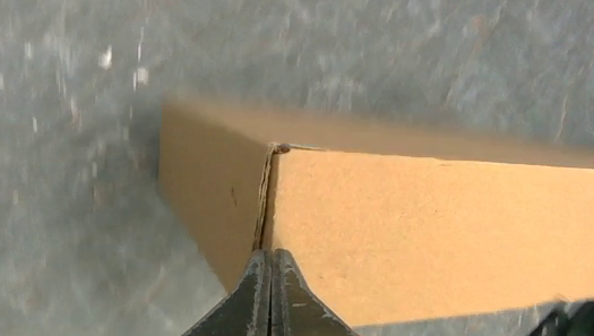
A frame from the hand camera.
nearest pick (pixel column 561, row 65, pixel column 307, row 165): pixel column 307, row 165
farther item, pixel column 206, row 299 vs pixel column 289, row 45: pixel column 289, row 45
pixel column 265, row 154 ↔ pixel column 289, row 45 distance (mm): 249
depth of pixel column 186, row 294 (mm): 306
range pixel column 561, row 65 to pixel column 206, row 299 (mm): 451
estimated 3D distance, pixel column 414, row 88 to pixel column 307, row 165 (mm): 301
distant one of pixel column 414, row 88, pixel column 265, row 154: pixel column 414, row 88
